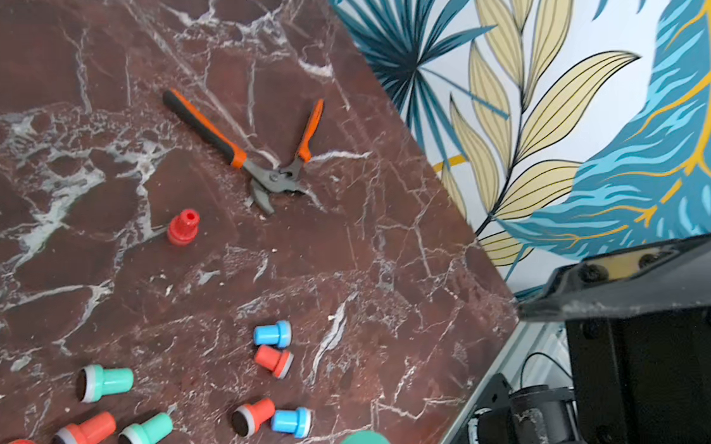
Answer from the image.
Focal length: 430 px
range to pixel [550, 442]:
436mm.
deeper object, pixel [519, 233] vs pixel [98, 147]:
Pixel [519, 233].
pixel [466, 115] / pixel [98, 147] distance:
570mm.
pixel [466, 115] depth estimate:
766mm.
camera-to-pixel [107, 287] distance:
399mm.
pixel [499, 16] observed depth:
673mm.
